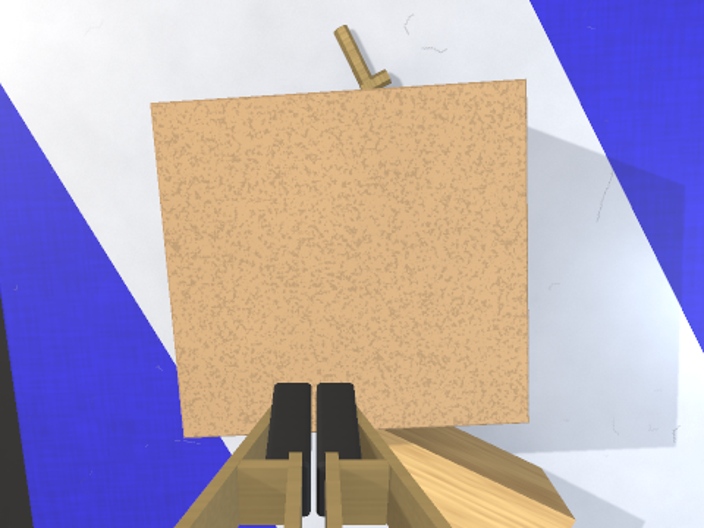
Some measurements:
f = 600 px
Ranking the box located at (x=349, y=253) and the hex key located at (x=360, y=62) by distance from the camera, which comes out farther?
My answer is the hex key.
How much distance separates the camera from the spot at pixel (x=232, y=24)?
It's about 29.4 cm away.
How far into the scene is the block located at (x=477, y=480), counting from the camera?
It's about 28.0 cm away.
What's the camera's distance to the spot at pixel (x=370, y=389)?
Somewhere near 22.9 cm.
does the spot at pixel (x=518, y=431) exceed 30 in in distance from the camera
no
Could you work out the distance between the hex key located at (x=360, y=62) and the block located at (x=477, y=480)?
About 20.5 cm.
